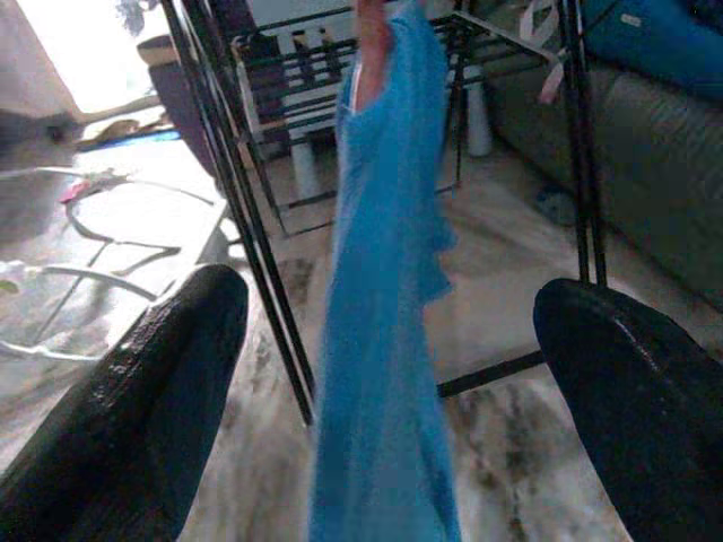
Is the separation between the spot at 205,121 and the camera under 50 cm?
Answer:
no
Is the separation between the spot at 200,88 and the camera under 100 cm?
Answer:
yes
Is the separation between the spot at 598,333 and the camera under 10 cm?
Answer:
yes
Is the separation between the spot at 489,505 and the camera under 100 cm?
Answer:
yes
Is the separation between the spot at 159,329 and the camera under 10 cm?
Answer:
yes
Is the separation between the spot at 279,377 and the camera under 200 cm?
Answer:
yes
